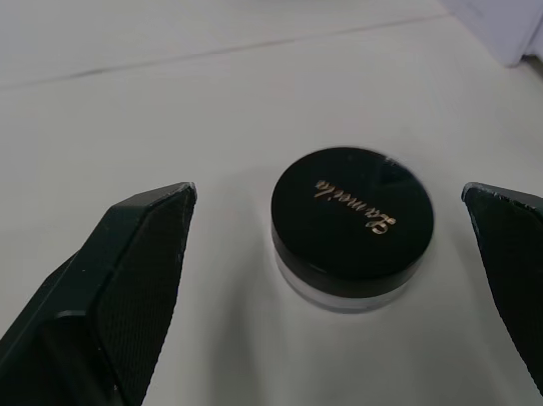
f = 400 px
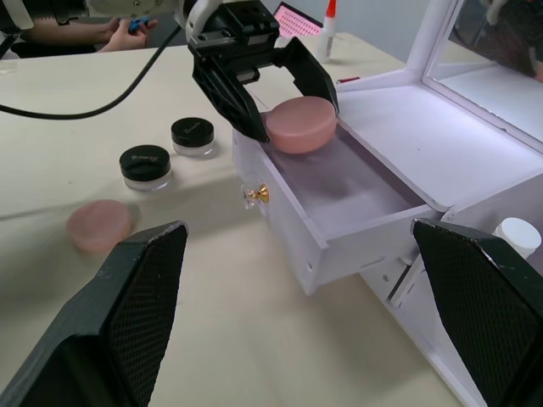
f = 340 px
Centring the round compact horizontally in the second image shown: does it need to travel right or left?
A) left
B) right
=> B
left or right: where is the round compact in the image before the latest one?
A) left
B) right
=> B
